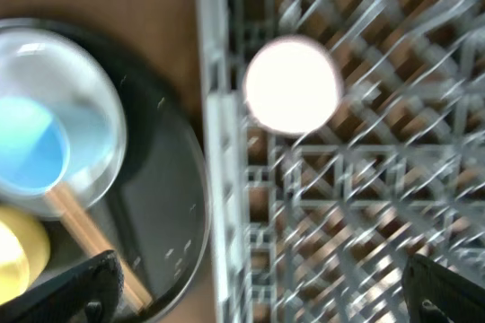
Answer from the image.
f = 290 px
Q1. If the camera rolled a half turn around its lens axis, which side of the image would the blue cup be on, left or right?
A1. right

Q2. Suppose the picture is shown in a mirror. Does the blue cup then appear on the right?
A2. yes

